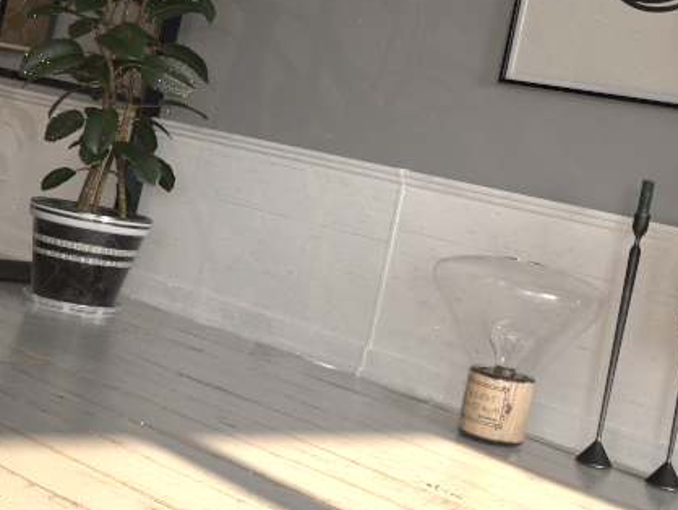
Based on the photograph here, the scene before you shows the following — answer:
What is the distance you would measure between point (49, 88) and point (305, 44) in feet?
2.74

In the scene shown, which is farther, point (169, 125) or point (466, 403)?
point (169, 125)

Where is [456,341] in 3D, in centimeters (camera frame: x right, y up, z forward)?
(32, -24, 398)

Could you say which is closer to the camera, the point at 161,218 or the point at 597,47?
the point at 597,47

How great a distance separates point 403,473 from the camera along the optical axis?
9.80 ft

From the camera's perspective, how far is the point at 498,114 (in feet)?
13.0

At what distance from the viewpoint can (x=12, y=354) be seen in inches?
137

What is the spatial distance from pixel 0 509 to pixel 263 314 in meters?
2.30

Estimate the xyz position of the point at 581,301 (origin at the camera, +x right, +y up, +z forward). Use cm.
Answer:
(57, -11, 336)

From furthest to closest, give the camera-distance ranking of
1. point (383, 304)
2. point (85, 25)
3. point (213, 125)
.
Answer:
point (213, 125), point (85, 25), point (383, 304)

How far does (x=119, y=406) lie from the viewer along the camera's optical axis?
10.2ft

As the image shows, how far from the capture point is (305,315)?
440 centimetres

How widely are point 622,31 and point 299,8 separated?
127 centimetres

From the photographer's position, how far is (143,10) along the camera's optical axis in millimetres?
4391

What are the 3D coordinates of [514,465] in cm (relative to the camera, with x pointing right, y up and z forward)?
(40, -47, 332)

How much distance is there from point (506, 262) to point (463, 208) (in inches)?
23.1

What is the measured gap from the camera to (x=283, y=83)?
4578 millimetres

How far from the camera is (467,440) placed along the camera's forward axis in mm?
3490

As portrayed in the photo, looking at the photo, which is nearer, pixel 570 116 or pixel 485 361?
pixel 485 361

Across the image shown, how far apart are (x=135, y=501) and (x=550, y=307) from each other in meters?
1.24

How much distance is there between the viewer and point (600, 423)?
3482 millimetres

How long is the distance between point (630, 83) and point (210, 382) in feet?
4.21

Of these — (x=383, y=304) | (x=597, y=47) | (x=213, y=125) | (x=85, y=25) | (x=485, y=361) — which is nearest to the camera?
(x=485, y=361)
